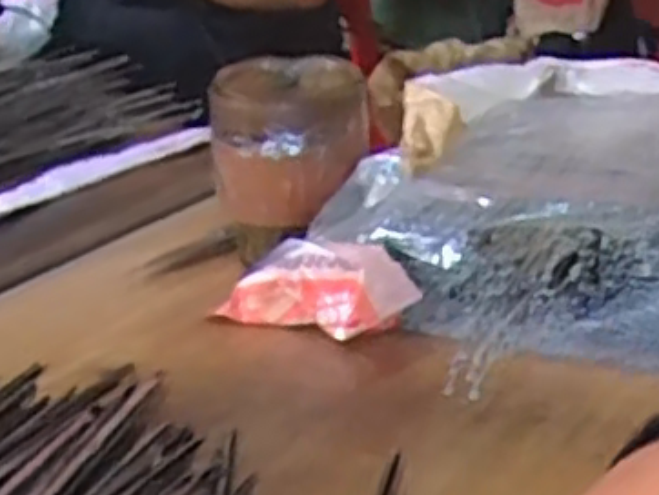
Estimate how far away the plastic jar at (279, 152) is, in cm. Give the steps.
Edges: (286, 56), (286, 229)
Real size ≈ 9.6 cm
Size in pixels = 229 - 56 = 173 px
Focal length ≈ 1060 px
Depth = focal length × real size / size in pixels = 1060 × 9.6 / 173 = 58.8 cm
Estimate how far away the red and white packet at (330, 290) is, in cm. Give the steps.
Edges: (236, 284), (421, 297)
Real size ≈ 9.3 cm
Size in pixels = √((421 - 236)² + (297 - 284)²) = 185 px
Depth = focal length × real size / size in pixels = 1060 × 9.3 / 185 = 53.3 cm
